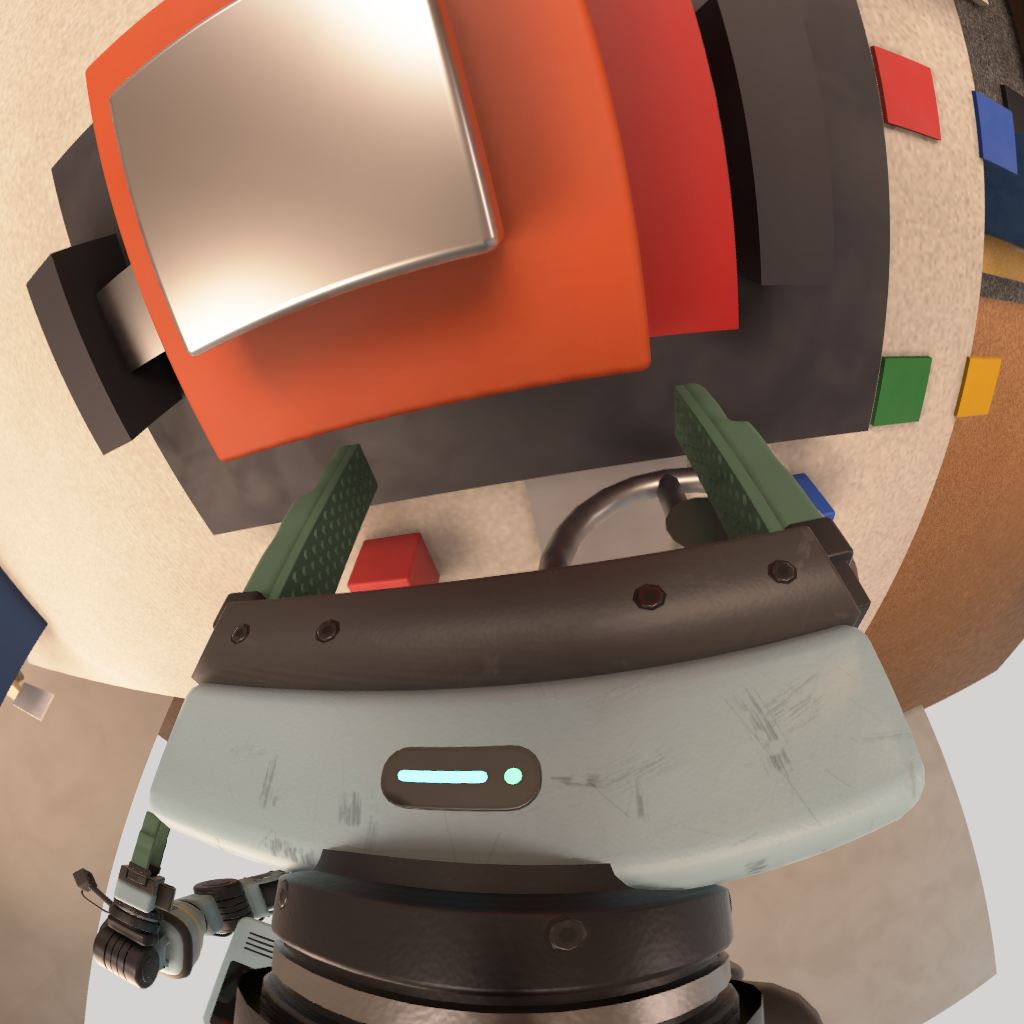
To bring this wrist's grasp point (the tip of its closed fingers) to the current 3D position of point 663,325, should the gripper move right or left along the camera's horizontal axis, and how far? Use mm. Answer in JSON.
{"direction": "right", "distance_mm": 30}

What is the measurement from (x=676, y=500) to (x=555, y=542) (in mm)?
53

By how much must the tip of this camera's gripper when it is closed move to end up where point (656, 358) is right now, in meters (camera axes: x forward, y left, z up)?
(0.024, -0.060, 0.039)

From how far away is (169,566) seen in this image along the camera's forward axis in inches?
13.22

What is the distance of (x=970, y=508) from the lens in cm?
119.0

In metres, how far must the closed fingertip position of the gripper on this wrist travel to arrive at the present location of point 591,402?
0.06

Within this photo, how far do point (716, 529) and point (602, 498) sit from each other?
2.32 inches

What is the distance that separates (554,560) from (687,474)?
0.07 metres

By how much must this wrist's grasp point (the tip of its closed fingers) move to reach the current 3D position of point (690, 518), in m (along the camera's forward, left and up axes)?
(-0.013, -0.057, -0.028)

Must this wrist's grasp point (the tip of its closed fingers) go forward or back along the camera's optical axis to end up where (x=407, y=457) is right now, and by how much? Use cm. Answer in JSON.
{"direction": "forward", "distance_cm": 5.7}

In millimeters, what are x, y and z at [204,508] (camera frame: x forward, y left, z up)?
(231, 192, 2)

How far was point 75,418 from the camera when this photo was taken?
0.768ft

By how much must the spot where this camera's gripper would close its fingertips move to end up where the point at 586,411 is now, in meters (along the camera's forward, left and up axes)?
(0.041, -0.032, 0.018)

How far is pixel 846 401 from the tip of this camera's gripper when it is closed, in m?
0.18

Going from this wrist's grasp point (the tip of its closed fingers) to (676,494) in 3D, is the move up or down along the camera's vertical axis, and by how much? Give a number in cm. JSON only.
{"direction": "down", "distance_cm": 1.9}

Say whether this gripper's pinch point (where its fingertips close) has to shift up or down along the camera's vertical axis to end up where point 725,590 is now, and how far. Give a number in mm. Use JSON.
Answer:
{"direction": "down", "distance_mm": 37}

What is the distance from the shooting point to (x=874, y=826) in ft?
0.09

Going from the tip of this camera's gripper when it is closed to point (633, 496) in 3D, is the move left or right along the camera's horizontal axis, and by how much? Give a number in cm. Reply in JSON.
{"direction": "right", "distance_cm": 5.1}

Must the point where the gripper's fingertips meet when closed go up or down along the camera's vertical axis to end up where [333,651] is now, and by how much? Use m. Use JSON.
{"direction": "down", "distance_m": 0.048}

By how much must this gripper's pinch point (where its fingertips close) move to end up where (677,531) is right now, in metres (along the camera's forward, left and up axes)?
(-0.016, -0.051, -0.032)
